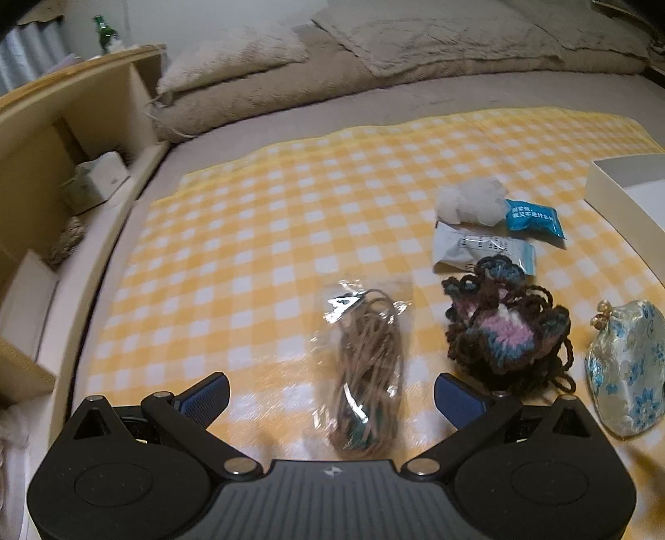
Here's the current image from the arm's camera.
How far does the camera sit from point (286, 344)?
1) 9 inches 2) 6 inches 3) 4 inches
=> 1) 9 inches
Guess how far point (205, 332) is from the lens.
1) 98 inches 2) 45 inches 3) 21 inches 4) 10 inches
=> 4) 10 inches
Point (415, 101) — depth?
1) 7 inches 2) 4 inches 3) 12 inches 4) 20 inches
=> 4) 20 inches
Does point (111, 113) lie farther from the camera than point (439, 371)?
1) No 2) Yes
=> 2) Yes
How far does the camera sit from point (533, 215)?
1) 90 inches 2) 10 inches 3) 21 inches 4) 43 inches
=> 2) 10 inches
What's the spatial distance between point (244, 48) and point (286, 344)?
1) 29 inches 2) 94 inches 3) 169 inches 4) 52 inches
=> 1) 29 inches
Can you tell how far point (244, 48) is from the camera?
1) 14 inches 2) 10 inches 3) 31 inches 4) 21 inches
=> 4) 21 inches
